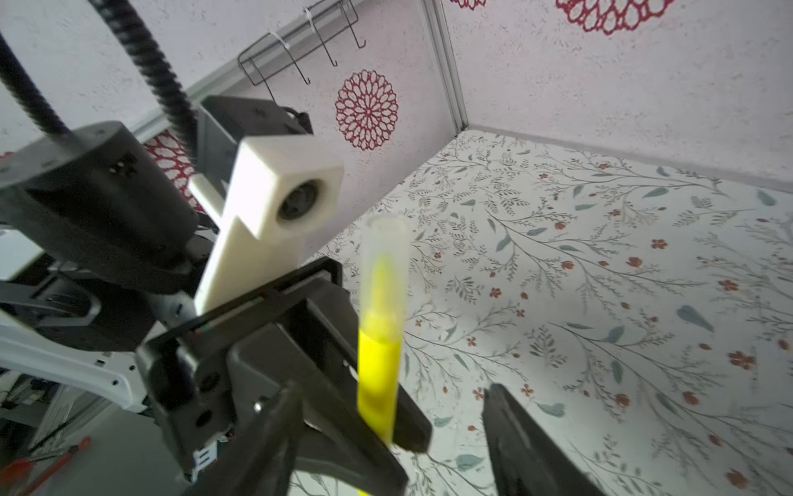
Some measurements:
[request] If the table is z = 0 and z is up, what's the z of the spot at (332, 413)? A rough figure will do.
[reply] 11 inches
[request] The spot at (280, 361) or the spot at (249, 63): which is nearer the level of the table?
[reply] the spot at (280, 361)
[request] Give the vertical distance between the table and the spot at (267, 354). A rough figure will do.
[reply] 12 inches
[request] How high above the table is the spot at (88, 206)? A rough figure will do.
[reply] 14 inches
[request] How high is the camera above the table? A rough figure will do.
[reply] 15 inches
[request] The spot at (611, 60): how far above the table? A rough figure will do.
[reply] 5 inches
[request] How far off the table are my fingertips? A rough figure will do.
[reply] 11 inches
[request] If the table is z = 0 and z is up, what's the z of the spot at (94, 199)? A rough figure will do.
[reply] 14 inches
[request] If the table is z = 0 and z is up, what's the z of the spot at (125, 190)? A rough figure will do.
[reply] 14 inches
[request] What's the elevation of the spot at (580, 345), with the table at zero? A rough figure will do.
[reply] 0 inches
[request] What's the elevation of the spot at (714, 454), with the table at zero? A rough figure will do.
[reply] 0 inches
